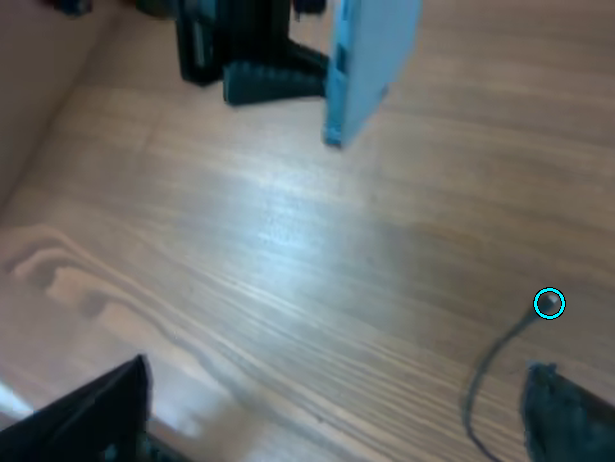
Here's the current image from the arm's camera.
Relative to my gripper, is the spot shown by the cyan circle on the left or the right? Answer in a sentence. It's right for the spot shown by the cyan circle.
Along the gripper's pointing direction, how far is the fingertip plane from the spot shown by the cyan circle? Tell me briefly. 290 millimeters more.
